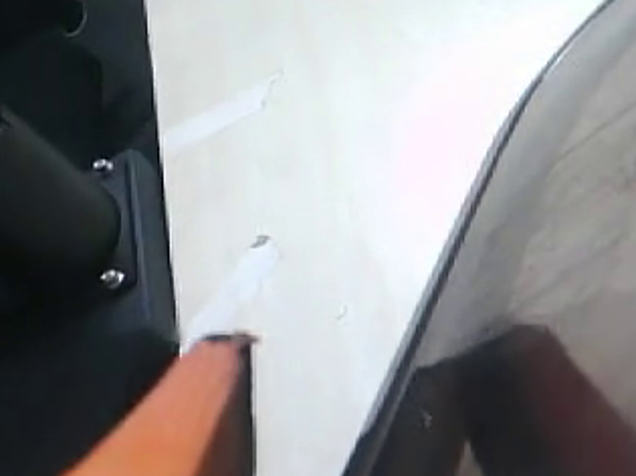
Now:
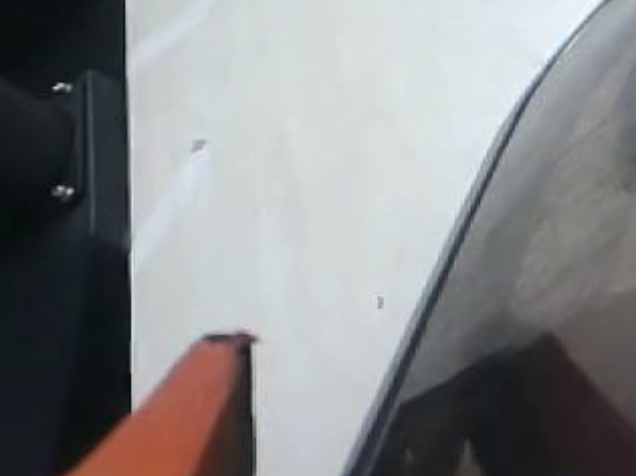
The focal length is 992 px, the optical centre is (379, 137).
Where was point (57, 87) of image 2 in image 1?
[98, 164]
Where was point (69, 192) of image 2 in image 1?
[119, 278]
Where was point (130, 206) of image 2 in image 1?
[177, 297]
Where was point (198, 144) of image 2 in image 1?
[261, 239]
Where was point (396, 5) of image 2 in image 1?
[487, 128]
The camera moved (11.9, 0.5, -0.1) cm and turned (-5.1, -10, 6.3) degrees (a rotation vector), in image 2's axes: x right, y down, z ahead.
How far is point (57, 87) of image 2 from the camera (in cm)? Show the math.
Same point in image 1: (98, 164)
Lens distortion: small
Without the rotation = (98, 164) rotated by (5.1, 10, -6.3) degrees = (277, 97)
Shift in x = 277 - 57 = 220 px
Pixels from centre = 277 - 379 = -102 px
Depth = (focal length × move right - pixels from centre × move ahead) / shift = (992 × 11.9 - (-102) × (-0.1)) / 220 = (11804.8 - 10.2) / 220 = 11794.6 / 220 = 53.6 cm
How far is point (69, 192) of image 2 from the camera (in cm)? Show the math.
Same point in image 1: (119, 278)
Lens distortion: small
Without the rotation = (119, 278) rotated by (5.1, 10, -6.3) degrees = (310, 203)
Shift in x = 310 - 69 = 241 px
Pixels from centre = 310 - 379 = -69 px
Depth = (focal length × move right - pixels from centre × move ahead) / shift = (992 × 11.9 - (-69) × (-0.1)) / 241 = (11804.8 - 6.9) / 241 = 11797.9 / 241 = 49.0 cm
